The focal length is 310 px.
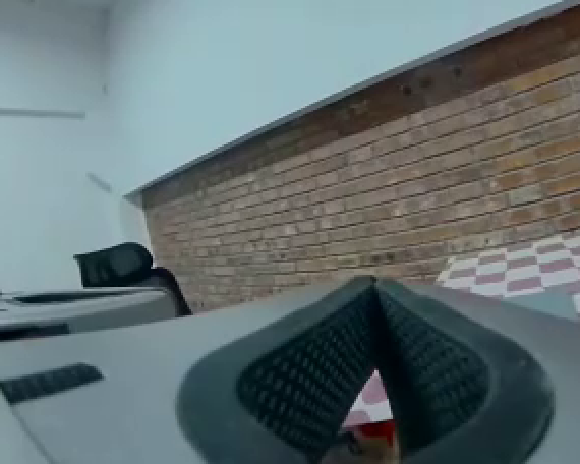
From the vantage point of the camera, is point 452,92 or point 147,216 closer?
point 452,92

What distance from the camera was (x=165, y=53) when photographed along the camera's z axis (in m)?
1.675

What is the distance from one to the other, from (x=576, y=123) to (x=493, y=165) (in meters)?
0.299

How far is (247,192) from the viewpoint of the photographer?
1.619m

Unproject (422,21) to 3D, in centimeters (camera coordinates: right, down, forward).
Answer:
(38.2, -62.1, 71.1)

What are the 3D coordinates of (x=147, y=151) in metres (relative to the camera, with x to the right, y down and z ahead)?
(-0.961, -0.477, 2.012)

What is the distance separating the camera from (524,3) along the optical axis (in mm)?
504

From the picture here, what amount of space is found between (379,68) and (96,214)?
2376 millimetres

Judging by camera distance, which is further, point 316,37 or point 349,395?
point 316,37

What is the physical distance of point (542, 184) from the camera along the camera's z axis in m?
0.740

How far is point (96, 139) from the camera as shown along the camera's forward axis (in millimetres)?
2373

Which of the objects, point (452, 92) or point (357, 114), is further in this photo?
point (357, 114)

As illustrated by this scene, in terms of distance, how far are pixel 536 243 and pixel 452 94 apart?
0.564m

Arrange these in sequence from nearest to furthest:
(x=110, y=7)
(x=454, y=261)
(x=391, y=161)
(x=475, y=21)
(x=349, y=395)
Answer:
1. (x=349, y=395)
2. (x=475, y=21)
3. (x=454, y=261)
4. (x=391, y=161)
5. (x=110, y=7)

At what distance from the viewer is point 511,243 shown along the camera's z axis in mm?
858

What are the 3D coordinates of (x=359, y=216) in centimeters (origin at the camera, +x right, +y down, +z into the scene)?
(26.9, -5.3, 121.4)

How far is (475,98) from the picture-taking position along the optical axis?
79.3 cm

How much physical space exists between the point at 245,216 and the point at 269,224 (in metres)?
0.179

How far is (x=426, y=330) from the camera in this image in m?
0.084

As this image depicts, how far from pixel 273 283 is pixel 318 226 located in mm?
452

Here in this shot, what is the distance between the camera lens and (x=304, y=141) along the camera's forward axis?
4.259 feet

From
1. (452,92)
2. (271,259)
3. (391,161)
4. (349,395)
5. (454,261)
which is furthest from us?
(271,259)

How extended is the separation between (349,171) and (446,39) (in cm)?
63.2
